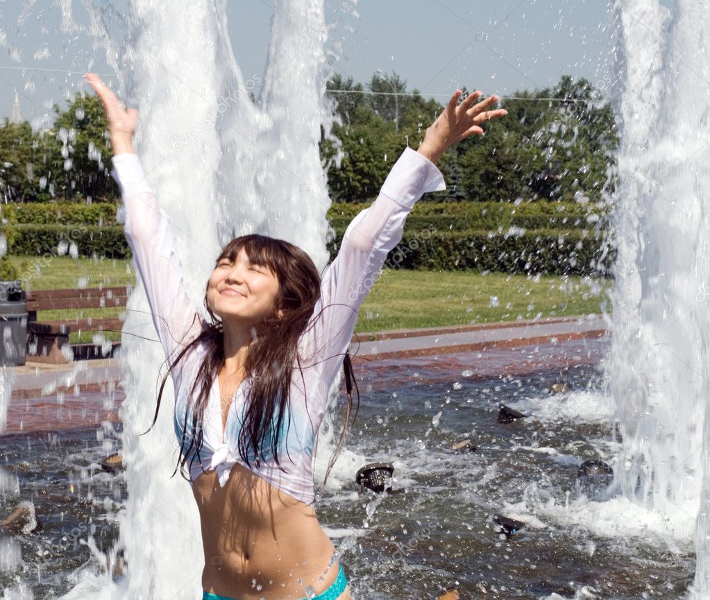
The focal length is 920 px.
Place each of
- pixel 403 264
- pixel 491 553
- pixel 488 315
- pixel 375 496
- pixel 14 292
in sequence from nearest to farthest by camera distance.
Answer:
1. pixel 491 553
2. pixel 375 496
3. pixel 14 292
4. pixel 488 315
5. pixel 403 264

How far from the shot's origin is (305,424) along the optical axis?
6.58 feet

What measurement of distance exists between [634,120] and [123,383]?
21.2 feet

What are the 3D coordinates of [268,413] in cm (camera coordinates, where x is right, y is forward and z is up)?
(-18, 196, -24)

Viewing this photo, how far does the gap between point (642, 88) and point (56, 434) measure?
6.54 m

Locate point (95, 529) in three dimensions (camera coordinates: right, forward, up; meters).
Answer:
(-1.39, 4.92, -1.23)

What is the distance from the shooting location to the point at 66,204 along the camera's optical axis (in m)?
32.5

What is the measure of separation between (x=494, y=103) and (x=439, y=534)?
336cm

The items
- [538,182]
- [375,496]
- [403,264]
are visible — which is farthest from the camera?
[538,182]

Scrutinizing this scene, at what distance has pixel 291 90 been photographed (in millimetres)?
8656

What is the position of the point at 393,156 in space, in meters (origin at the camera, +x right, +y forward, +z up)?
(1.60, 38.66, 6.03)

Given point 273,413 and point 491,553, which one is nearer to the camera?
point 273,413

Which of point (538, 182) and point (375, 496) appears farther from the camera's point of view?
point (538, 182)

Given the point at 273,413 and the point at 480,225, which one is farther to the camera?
the point at 480,225

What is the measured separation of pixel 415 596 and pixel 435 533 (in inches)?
33.6

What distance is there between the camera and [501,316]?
14.3 m

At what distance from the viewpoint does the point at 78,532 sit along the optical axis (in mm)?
4863

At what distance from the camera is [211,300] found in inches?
83.0

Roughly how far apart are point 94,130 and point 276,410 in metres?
34.1

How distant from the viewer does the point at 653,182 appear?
7.20m

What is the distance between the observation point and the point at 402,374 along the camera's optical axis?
378 inches

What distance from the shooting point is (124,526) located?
4.22 m

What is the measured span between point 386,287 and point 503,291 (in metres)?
2.36
